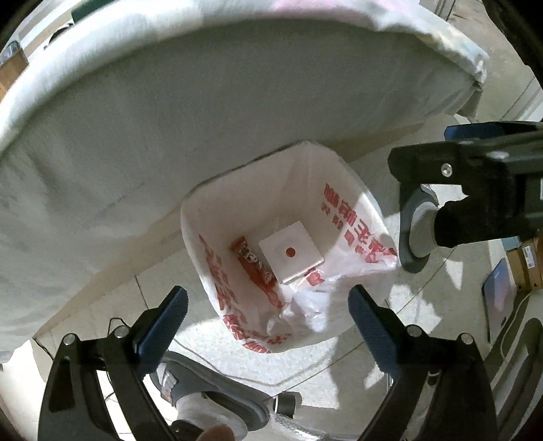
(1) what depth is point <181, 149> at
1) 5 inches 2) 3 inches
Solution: 1) 5 inches
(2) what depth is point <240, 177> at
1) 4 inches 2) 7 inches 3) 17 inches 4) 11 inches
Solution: 4) 11 inches
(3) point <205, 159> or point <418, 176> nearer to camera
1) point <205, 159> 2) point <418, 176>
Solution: 2) point <418, 176>
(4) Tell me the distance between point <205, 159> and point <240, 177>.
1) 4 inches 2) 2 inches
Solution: 1) 4 inches
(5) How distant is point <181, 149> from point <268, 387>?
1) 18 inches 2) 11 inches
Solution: 1) 18 inches
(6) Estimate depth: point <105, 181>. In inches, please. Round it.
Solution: 4 inches
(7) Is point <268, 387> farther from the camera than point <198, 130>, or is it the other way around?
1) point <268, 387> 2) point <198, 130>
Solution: 1) point <268, 387>
